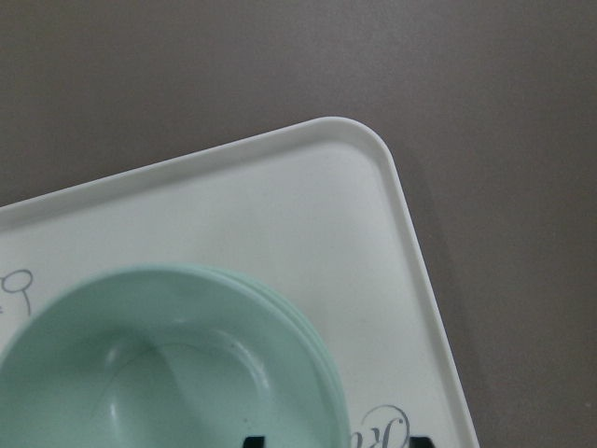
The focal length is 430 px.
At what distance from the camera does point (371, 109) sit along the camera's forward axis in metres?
0.251

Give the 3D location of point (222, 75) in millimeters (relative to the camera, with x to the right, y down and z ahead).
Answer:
(-47, -89, 260)

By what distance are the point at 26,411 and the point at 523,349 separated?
0.779ft

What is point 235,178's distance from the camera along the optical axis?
0.817 feet

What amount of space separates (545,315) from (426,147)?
0.110m

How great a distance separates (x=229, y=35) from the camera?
0.263 meters

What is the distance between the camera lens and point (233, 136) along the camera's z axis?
25.4 cm

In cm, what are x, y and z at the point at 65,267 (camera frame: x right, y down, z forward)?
(-13.5, 2.6, 24.9)

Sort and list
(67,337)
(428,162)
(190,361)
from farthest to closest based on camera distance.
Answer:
(428,162) > (190,361) > (67,337)

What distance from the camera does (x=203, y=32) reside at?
0.265 meters

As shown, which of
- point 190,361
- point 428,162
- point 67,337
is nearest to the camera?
point 67,337

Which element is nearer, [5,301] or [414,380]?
[414,380]

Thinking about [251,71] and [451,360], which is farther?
[251,71]

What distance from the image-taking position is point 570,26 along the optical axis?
0.249 m

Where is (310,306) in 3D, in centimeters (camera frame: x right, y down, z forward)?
(0.6, 4.6, 23.7)

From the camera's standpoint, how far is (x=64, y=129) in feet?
0.863

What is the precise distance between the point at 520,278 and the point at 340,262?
0.097m

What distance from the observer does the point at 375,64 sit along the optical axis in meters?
0.254

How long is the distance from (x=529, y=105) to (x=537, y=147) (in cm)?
2.4

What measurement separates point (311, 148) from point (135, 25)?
137 mm

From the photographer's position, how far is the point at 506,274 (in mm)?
233

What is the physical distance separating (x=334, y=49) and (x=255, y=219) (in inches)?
4.43

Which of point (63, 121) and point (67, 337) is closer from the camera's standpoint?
point (67, 337)
